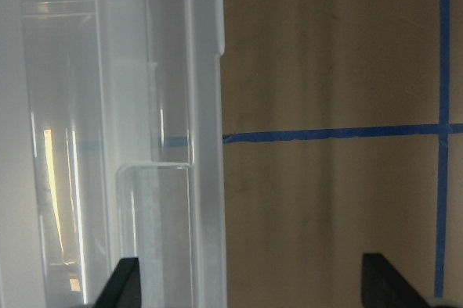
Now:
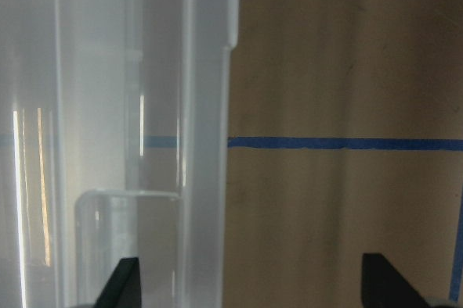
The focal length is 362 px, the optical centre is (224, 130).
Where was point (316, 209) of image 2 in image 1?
[310, 193]
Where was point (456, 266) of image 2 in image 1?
[439, 237]
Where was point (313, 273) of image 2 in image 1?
[312, 251]
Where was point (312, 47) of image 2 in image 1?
[295, 52]
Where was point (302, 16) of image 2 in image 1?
[285, 27]
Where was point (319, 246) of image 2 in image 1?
[315, 226]
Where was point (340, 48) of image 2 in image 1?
[320, 52]
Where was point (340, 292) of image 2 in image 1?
[337, 267]
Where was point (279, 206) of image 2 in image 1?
[277, 192]
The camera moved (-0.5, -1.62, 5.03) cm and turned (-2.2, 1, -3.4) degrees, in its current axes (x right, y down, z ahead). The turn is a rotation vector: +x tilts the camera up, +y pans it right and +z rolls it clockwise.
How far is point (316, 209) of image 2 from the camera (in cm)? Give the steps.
In image 1: (310, 193)
Lens distortion: small
Without the rotation = (310, 193) rotated by (2.2, -1, 3.4) degrees = (299, 183)
Disparity in y = 183 − 209 = -26 px
Pixels from centre = 183 − 130 = 53 px
Depth = (focal length × move down − pixels from centre × move ahead) ÷ disparity = (362 × (-1.62) − 53 × 5.03) ÷ (-26) = (-586.44 − 266.59) ÷ (-26) = -853.03 ÷ (-26) = 32.8 cm
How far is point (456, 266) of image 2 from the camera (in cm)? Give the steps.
In image 1: (439, 237)
Lens distortion: small
Without the rotation = (439, 237) rotated by (2.2, -1, 3.4) degrees = (422, 233)
Disparity in x = 422 − 456 = -34 px
Pixels from centre = 422 − 224 = 198 px
Depth = (focal length × move right − pixels from centre × move ahead) ÷ disparity = (362 × (-0.5) − 198 × 5.03) ÷ (-34) = (-181 − 995.94) ÷ (-34) = -1176.94 ÷ (-34) = 34.6 cm
